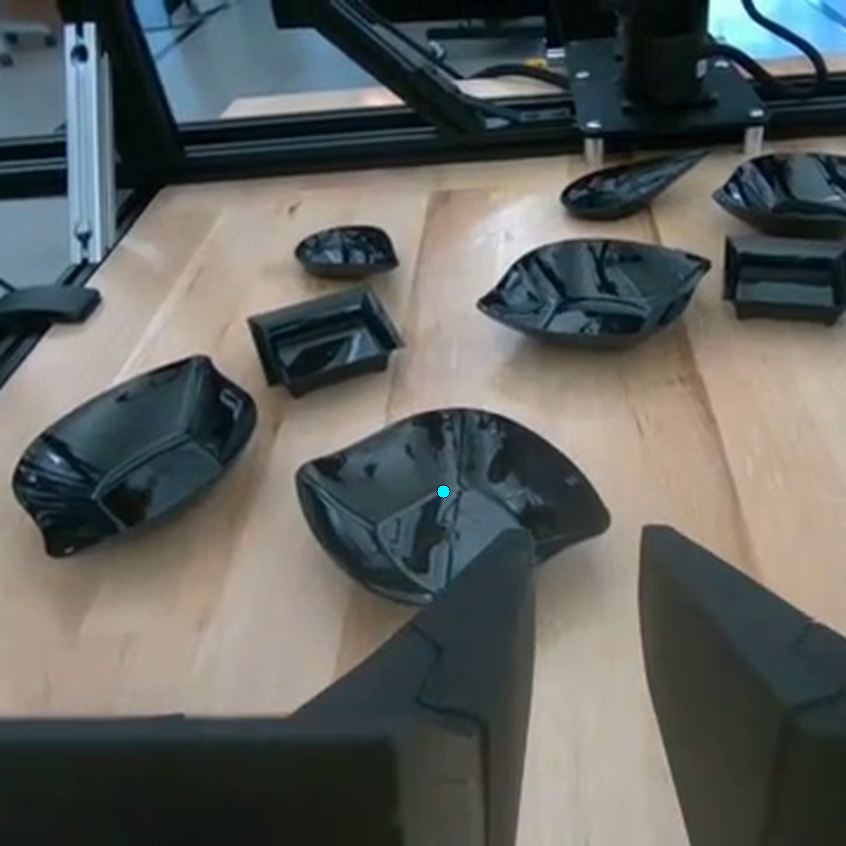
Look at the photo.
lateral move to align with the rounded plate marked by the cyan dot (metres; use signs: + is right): -0.037
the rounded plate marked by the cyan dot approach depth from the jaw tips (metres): 0.148
